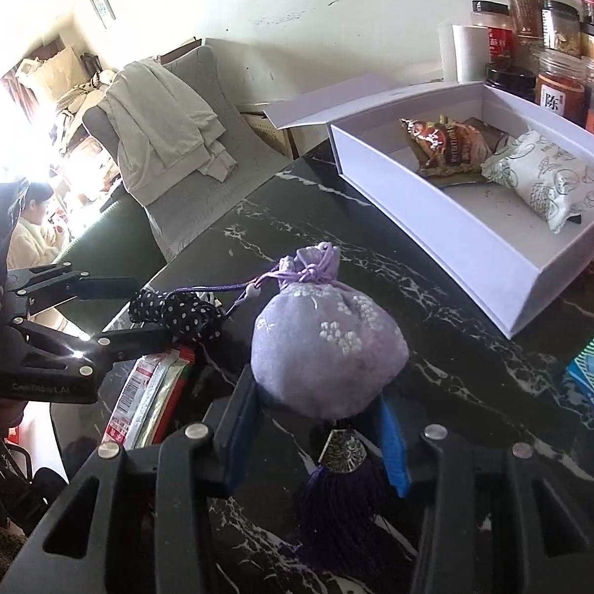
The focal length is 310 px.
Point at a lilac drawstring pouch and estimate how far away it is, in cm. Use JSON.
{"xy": [328, 349], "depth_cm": 10.2}
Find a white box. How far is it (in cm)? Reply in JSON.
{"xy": [482, 235], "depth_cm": 14.3}
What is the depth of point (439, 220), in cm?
17.7
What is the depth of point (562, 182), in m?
0.16
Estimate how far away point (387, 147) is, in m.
0.29
